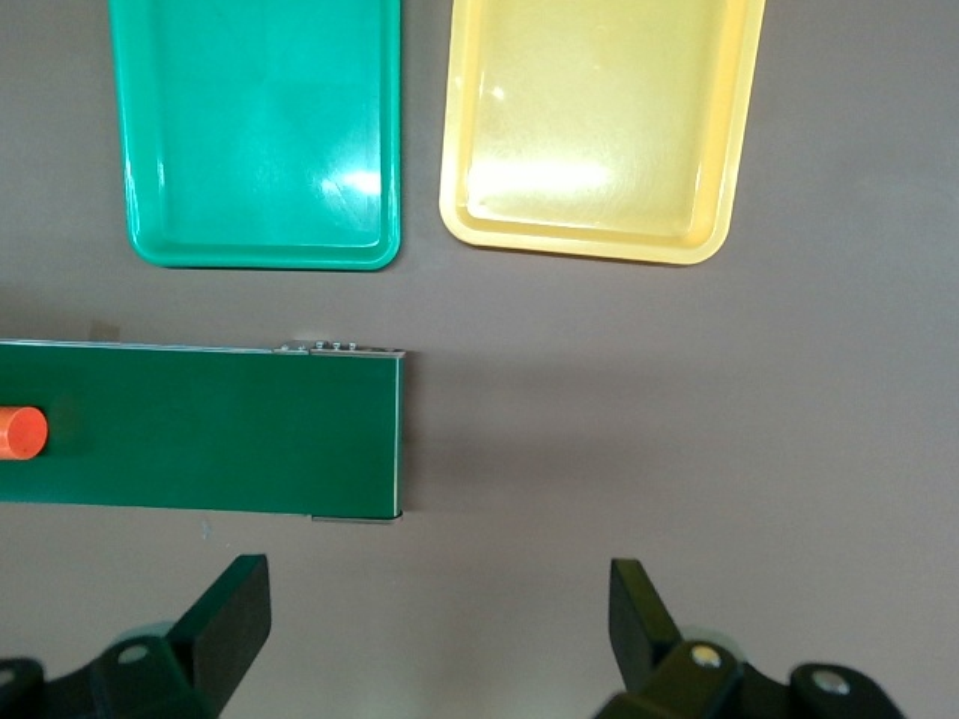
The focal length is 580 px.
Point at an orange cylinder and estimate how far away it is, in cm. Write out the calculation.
Position in the image: (24, 430)
Edges: (23, 408), (23, 459)
Size in the image = 459 - 408 = 51 px
Real size ≈ 4.4 cm
Depth = focal length * real size / size in the image = 580 * 4.4 / 51 = 50.0 cm
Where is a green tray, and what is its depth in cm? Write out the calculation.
Position in the image: (258, 104)
Edges: (120, 135), (397, 135)
Size in the image = 397 - 120 = 277 px
Real size ≈ 25.2 cm
Depth = focal length * real size / size in the image = 580 * 25.2 / 277 = 52.8 cm
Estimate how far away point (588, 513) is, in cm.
59.9
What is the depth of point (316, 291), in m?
0.56
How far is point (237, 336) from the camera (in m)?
0.57
